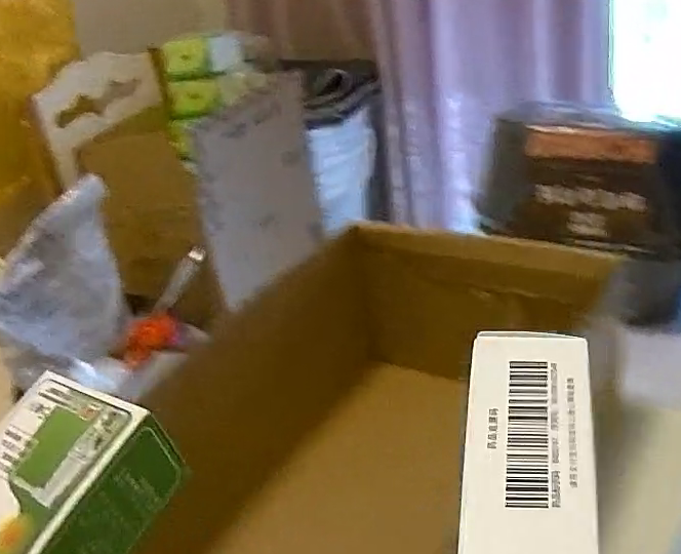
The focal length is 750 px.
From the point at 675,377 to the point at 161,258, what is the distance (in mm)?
962

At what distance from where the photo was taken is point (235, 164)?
1.336m

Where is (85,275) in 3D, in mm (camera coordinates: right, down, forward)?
(-420, -18, 1220)

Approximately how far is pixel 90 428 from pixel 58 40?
1.492 metres

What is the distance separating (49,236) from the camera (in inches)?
45.72

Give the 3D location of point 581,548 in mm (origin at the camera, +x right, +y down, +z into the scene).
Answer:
(38, 43, 113)

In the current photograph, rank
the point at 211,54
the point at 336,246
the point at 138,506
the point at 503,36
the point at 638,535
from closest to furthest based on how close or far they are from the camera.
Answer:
the point at 138,506 < the point at 638,535 < the point at 336,246 < the point at 211,54 < the point at 503,36

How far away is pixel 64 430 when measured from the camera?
0.212 metres

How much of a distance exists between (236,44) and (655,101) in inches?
38.27

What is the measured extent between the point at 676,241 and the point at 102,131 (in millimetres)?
1169

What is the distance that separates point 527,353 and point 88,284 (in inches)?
46.03

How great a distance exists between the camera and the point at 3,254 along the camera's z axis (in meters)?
1.639

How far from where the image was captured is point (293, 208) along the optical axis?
1533mm

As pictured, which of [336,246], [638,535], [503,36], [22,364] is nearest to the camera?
[638,535]

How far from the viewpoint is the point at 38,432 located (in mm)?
215

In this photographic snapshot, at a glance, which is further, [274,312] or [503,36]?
[503,36]

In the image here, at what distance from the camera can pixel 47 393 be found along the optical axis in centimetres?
22.8

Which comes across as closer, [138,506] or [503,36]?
[138,506]

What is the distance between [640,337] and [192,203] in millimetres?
830

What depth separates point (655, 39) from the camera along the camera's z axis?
5.385ft

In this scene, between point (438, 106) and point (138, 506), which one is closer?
point (138, 506)

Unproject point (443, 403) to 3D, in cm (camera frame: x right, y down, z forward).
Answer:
(7.7, 9.5, 56.9)

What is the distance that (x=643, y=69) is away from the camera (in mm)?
1687
